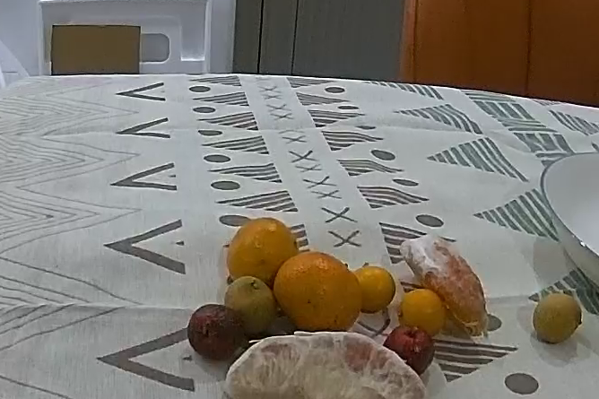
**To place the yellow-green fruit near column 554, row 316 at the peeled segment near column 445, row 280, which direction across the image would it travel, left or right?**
left

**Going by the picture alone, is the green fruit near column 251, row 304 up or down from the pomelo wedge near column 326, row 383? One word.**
up

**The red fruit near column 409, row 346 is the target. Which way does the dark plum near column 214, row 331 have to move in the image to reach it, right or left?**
right

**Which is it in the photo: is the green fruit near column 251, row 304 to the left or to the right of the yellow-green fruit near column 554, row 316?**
left

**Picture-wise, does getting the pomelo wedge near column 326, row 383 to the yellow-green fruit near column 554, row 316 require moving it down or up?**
up

